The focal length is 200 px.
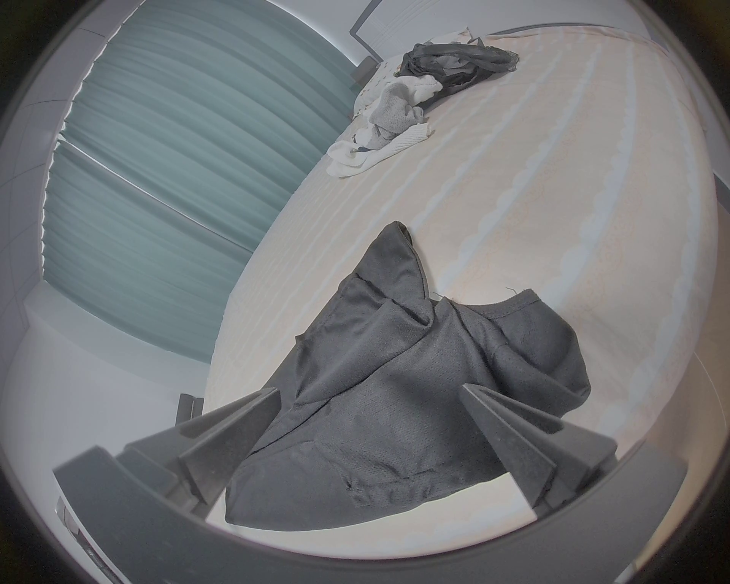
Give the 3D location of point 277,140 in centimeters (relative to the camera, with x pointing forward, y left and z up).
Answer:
(113.4, 63.3, 110.3)

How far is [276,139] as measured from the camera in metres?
1.123

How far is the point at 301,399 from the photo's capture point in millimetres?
197

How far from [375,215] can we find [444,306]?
19.5cm

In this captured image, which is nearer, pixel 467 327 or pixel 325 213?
pixel 467 327

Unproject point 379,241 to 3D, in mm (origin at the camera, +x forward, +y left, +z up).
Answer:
(209, -15, 56)

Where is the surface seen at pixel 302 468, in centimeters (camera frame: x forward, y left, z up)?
(15.7, 6.5, -18.2)

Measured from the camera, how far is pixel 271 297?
18.75 inches

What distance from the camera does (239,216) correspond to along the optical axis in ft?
4.385

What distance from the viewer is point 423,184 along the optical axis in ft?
0.748

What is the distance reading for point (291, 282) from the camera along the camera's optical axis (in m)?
0.407

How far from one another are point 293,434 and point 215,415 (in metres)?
0.184

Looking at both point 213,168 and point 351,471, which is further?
point 213,168

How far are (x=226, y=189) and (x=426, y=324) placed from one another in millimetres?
1705

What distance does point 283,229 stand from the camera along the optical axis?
0.788 meters

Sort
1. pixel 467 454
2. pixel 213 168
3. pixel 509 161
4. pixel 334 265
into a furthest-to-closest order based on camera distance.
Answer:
pixel 213 168 → pixel 334 265 → pixel 509 161 → pixel 467 454

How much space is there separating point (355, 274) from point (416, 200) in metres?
0.119

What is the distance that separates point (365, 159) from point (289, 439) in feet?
1.674

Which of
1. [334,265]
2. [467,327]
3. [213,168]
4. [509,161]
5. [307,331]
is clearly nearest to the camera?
[467,327]

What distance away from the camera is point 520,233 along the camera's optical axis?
12.1cm

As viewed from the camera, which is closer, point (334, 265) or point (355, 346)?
point (355, 346)

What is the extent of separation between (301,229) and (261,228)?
119.1 centimetres

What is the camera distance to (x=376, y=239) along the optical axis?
0.214 m
